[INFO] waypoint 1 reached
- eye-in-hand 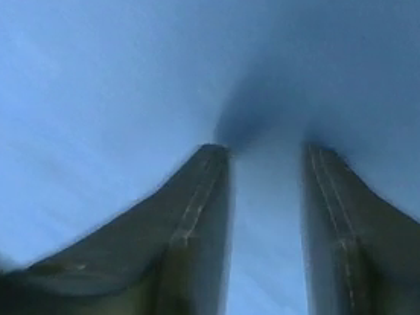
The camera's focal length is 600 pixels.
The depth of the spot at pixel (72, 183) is 18.6 centimetres.
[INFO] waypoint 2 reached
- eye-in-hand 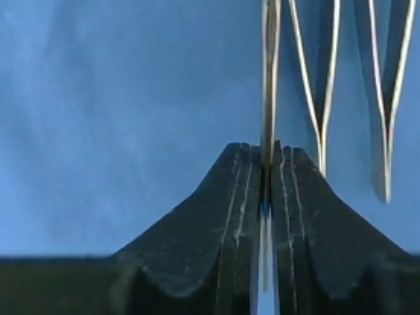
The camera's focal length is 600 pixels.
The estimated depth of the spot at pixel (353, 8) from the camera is 16.1 centimetres.
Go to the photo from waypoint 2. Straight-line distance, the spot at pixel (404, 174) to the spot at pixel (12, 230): 12.2 centimetres.
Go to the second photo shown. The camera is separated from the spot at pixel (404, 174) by 19.8 centimetres.
